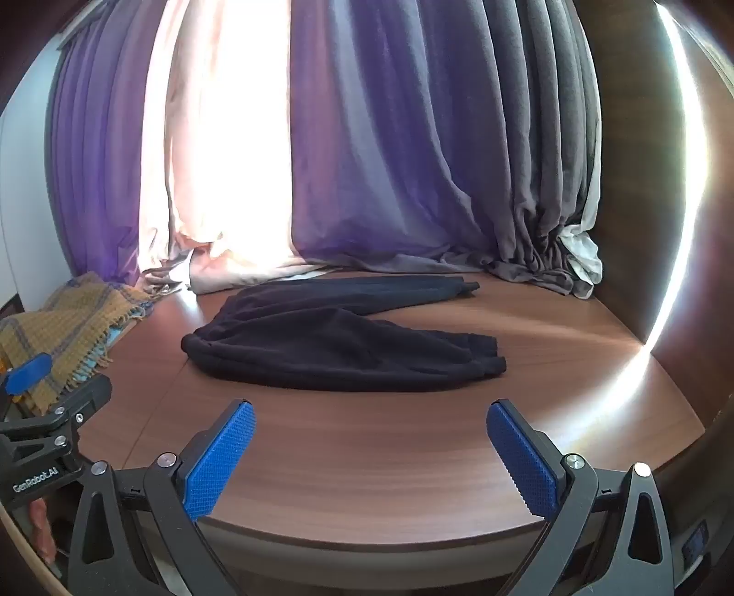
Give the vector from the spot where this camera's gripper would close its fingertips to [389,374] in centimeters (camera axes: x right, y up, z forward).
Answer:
(2.6, -4.7, 25.3)

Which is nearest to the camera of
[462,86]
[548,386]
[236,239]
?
[548,386]

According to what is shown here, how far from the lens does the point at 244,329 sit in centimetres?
46.4

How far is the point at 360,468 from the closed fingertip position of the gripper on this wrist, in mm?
202

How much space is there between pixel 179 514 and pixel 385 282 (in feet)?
1.981

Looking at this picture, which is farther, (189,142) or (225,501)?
(189,142)

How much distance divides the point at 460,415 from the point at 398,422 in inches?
3.24

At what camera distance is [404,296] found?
56.4 cm

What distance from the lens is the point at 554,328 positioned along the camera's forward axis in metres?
0.484

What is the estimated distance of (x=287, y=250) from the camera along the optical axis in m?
0.724

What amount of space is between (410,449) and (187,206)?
68.5cm

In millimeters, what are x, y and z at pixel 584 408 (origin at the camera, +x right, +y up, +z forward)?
(318, -139, 310)

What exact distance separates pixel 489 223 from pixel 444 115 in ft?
0.942

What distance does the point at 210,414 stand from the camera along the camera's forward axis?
0.338 metres

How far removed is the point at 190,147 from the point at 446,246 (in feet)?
2.315

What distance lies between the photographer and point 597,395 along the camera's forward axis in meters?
0.323

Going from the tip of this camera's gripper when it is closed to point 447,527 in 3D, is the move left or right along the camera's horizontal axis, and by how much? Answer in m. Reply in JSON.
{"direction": "right", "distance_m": 0.075}

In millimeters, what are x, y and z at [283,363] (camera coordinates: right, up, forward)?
(-126, -72, 394)

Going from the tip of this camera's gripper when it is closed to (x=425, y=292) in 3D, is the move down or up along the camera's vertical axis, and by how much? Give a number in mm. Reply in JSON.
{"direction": "up", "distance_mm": 81}

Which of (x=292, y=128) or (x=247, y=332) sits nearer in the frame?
(x=247, y=332)

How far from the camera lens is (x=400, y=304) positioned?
0.563m

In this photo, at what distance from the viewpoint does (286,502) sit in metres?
0.239

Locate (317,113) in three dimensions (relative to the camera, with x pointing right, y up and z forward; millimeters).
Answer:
(-116, 445, 503)

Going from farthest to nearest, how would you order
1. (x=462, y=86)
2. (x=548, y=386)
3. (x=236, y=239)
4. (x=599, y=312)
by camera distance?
(x=236, y=239) → (x=599, y=312) → (x=462, y=86) → (x=548, y=386)

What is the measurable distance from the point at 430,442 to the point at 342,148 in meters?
0.560

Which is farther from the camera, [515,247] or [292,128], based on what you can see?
[515,247]

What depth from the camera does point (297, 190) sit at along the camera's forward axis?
0.640 metres
